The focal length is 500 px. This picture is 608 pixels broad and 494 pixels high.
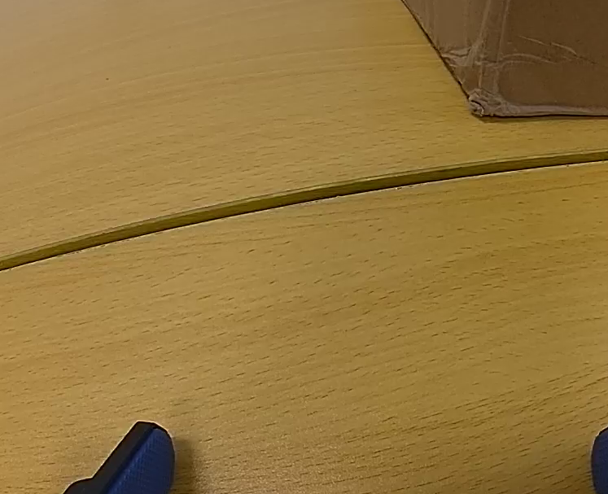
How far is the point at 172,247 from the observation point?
15.8 cm

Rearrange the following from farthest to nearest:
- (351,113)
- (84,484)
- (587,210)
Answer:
(351,113)
(587,210)
(84,484)

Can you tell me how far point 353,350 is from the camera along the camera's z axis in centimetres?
12.6

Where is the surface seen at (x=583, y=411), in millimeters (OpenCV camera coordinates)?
(68, 41, 105)

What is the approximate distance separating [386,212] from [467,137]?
49 millimetres

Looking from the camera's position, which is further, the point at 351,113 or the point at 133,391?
the point at 351,113

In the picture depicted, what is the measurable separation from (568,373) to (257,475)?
82 mm

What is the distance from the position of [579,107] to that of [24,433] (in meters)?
0.224

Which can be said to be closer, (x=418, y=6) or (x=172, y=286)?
(x=172, y=286)

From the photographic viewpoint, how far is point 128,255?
158mm

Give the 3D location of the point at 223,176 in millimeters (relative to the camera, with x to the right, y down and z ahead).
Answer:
(-29, -25, 175)

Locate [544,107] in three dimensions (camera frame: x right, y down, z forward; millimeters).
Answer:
(91, -56, 173)

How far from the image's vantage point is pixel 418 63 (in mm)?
212

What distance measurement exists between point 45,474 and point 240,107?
0.154m

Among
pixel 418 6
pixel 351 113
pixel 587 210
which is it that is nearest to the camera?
pixel 587 210

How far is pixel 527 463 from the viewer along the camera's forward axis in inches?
3.93

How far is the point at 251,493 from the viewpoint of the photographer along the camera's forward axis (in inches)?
4.14

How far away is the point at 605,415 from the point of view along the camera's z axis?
4.06 inches

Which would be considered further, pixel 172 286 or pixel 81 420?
pixel 172 286

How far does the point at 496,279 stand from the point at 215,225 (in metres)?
0.089

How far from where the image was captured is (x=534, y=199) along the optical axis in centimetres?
15.2

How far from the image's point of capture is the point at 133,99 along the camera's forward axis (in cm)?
22.2

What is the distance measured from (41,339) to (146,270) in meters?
0.041
